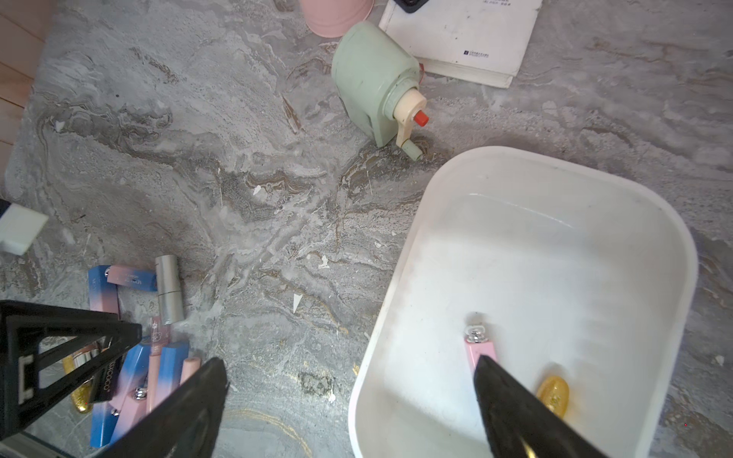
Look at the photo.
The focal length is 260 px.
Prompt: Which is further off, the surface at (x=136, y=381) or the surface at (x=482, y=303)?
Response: surface at (x=136, y=381)

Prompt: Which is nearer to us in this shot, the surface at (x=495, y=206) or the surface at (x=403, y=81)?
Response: surface at (x=403, y=81)

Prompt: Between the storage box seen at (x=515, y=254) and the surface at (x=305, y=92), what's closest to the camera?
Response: storage box seen at (x=515, y=254)

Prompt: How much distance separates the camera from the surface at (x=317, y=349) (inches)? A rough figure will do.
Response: 10

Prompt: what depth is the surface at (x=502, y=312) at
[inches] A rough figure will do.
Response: 9

